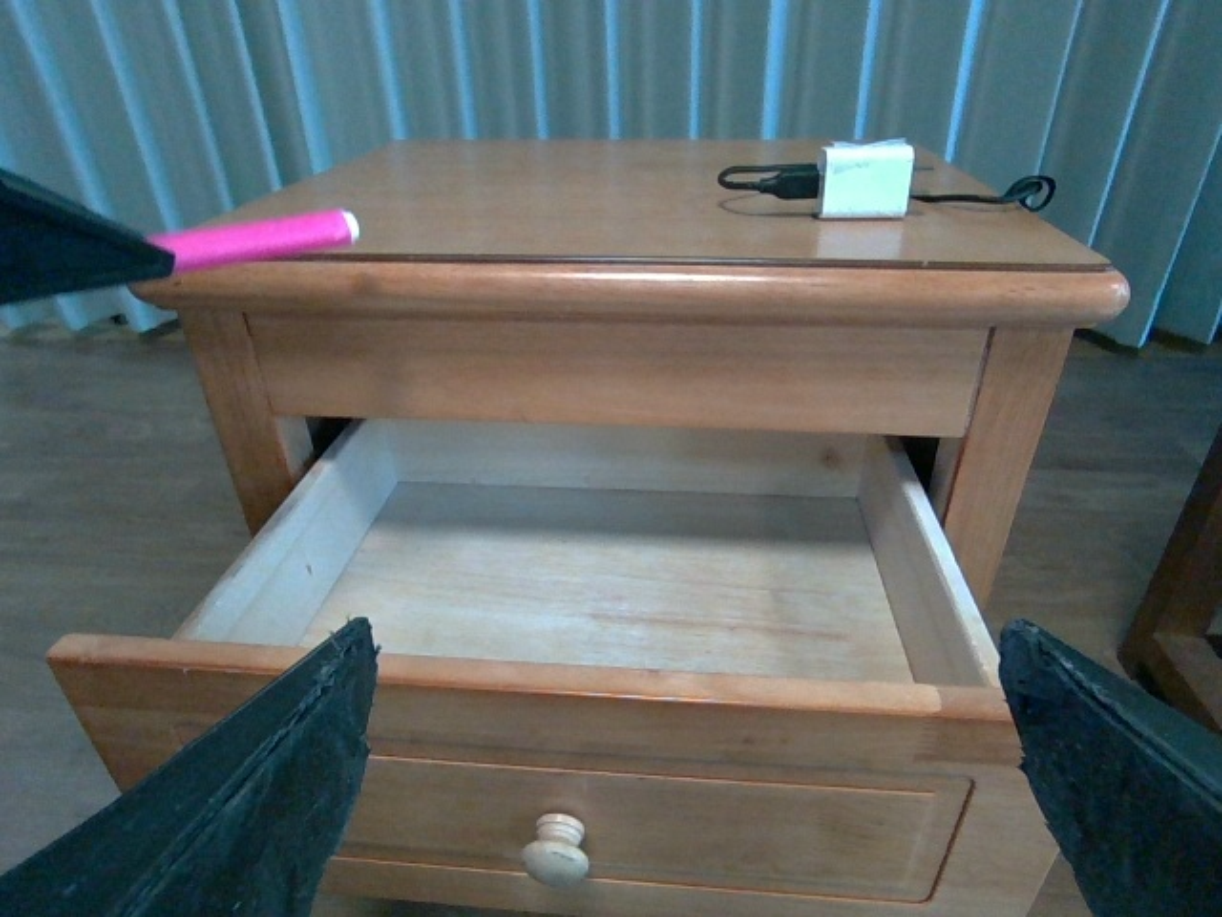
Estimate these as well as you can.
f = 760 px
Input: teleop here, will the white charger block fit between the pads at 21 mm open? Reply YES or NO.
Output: NO
